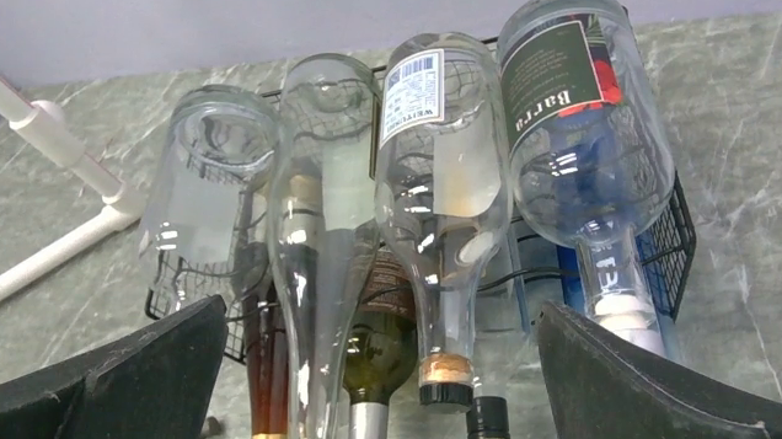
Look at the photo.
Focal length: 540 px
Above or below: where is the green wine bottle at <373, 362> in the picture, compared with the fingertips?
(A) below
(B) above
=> (A)
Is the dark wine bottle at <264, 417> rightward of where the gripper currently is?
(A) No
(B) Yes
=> (A)
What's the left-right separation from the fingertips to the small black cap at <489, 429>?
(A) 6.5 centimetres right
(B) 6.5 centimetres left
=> (A)
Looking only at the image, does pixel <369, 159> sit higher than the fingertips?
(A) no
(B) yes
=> (B)
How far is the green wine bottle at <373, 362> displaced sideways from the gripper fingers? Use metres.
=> 0.014 metres left
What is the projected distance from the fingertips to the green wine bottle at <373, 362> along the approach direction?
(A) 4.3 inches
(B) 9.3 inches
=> (A)
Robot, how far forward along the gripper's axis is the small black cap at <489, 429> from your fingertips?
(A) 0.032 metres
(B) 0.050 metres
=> (B)
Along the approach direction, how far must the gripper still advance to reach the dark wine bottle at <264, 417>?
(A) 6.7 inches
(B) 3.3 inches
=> (B)
